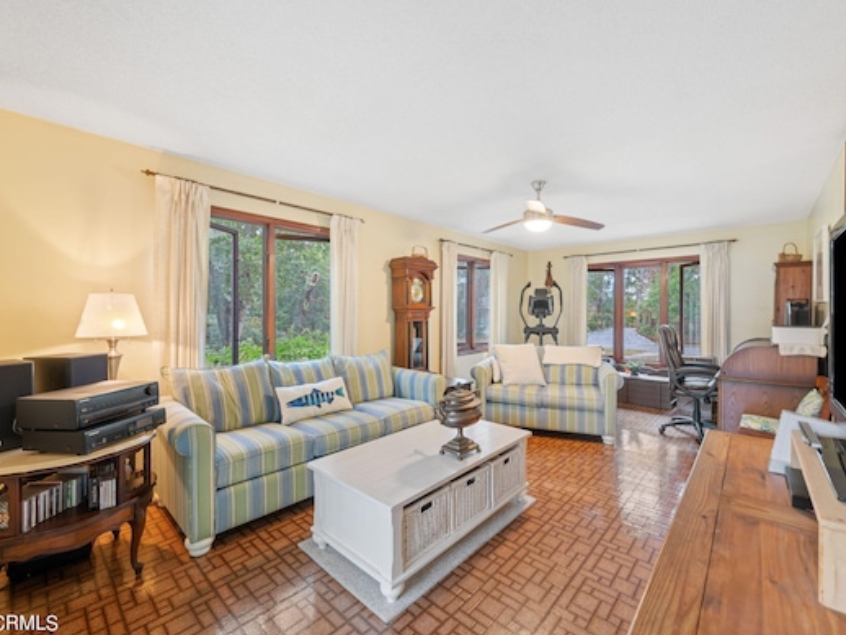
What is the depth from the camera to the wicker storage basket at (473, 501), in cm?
204.9
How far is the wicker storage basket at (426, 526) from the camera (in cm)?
178.9
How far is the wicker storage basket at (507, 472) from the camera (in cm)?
229.8
